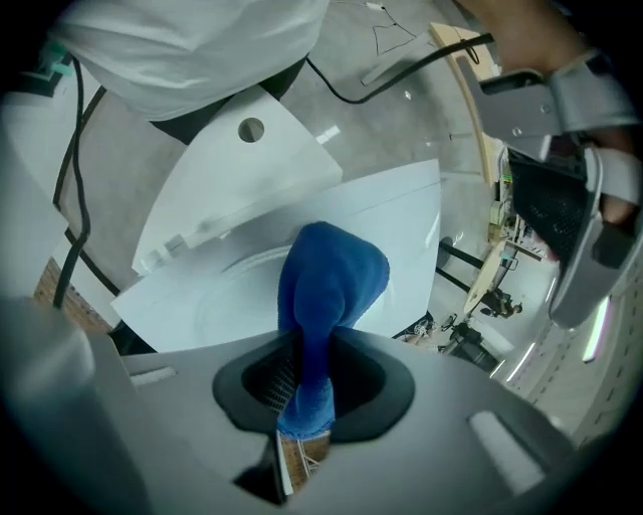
> As seen in the photo, which lies farther from the camera: point 403,333 or point 447,241? Tell me briefly.
Point 447,241 is deeper.
> What depth would a depth sensor at the camera report for point 409,331? Tell me briefly.
Around 1.32 metres.
> What is the Euclidean distance between point 409,331 and point 447,241? Tell me briefly.
~1.42 metres
